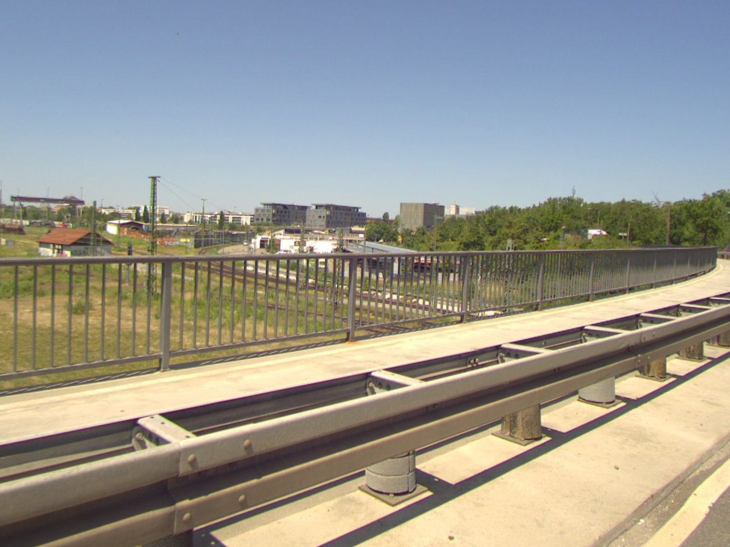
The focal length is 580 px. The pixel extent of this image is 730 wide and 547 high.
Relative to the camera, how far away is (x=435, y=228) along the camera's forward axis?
215ft

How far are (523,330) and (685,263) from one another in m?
12.7

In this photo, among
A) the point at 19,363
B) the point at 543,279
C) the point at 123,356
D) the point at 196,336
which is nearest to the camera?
the point at 543,279

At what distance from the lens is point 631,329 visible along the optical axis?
5.96 meters

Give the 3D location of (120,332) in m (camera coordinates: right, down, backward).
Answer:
(-20.34, 4.80, -46.98)

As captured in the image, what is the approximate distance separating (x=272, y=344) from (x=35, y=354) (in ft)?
55.6

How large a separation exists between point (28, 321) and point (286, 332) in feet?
75.7

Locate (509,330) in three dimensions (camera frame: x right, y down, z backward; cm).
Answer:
(188, 72, -794)

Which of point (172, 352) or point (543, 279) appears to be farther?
point (172, 352)

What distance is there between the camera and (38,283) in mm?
69454

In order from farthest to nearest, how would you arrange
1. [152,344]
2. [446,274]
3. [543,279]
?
[152,344] → [543,279] → [446,274]

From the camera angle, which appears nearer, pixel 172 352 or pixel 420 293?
pixel 420 293

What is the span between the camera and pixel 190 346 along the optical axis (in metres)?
43.2

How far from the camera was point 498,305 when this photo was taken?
362 inches

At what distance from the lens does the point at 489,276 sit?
29.3 ft

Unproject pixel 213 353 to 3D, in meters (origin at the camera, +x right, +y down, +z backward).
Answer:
(-10.93, 5.54, -41.26)

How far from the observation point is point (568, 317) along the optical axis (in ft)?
31.1

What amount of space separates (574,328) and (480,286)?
136 cm

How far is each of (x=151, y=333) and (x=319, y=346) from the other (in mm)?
14243

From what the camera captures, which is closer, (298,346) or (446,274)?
(446,274)

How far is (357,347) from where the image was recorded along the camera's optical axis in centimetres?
4669

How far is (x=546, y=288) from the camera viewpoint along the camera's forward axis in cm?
1038

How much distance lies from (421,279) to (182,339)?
135 feet
